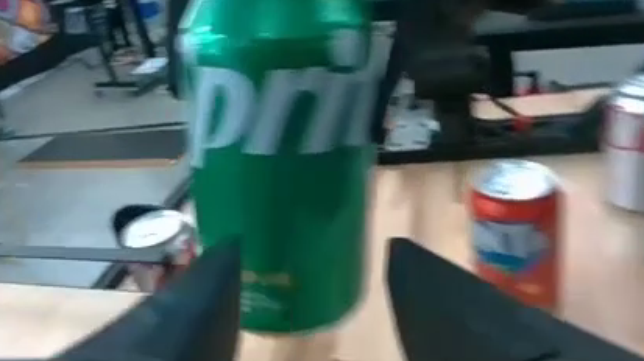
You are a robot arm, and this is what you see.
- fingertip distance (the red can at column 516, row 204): 29.4 centimeters.
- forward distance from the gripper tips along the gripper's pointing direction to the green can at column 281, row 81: 4.4 centimeters.
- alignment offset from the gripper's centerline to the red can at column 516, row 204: Right 16.3 centimeters / down 8.9 centimeters.
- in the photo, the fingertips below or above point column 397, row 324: Above.
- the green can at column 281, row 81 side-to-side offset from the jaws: Left 0.7 centimeters.
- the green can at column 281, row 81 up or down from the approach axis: Up.
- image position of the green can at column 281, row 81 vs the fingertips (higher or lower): Higher.
